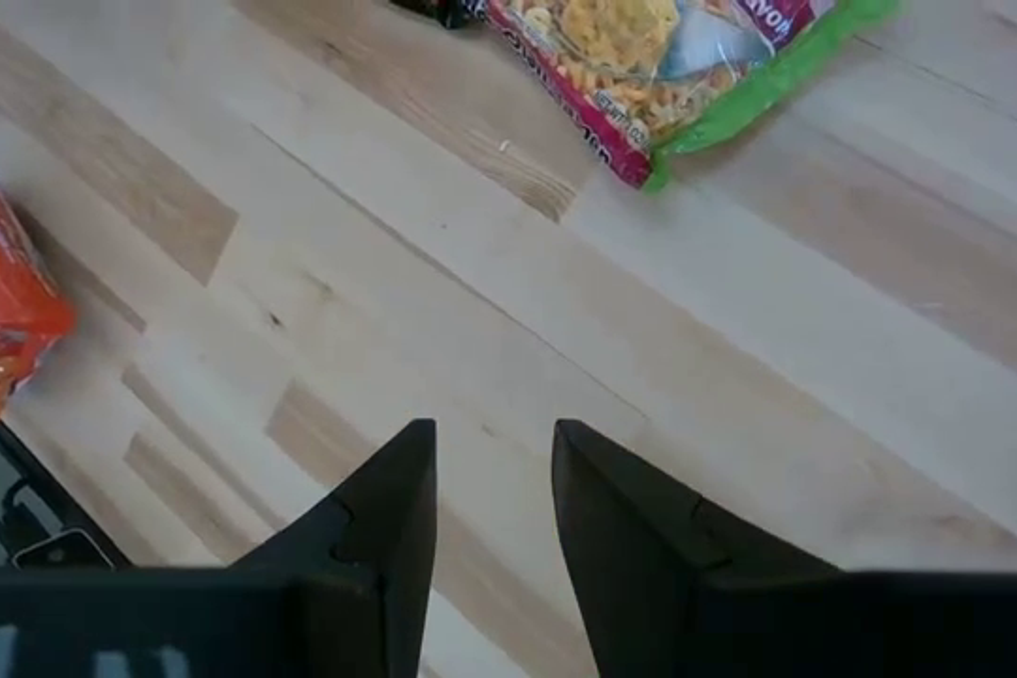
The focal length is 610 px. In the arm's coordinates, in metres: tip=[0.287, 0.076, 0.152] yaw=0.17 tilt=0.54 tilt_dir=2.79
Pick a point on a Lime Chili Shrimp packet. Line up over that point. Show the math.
Lime Chili Shrimp packet: pixel (663, 72)
Where the gripper would land: (643, 352)
Error right in the image ≈ 0.010 m
Error up in the image ≈ 0.099 m
Image right, in the arm's axes = (cos(yaw), sin(yaw)) = (cos(0.17), sin(0.17)) = (0.986, 0.169)
Image up, in the arm's axes = (-sin(yaw), cos(yaw)) = (-0.169, 0.986)
Move = error right · image right + error up · image up = 0.010 · (0.986, 0.169) + 0.099 · (-0.169, 0.986) = (-0.007, 0.099) m
Goal = tip + move = (0.287, 0.076) + (-0.007, 0.099) = (0.280, 0.175) m
Length of the move = √((-0.007)² + 0.099²) = 0.099 m
Lined up already (within 0.02 m)? 0.099 ≥ 0.02, so no
